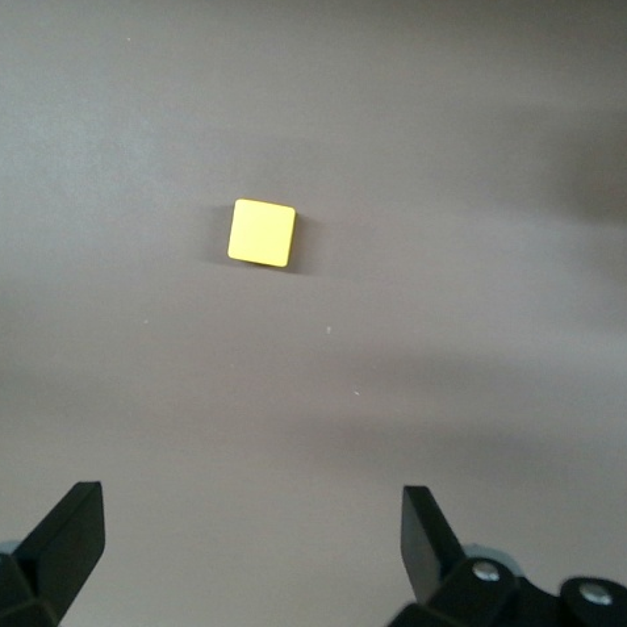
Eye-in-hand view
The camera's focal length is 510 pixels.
For the gripper to line up with the yellow block, what vertical move in the tool frame is needed in millimetres?
up 102 millimeters
How far is the yellow block from me, looking through this camera in millimetres?
424 millimeters
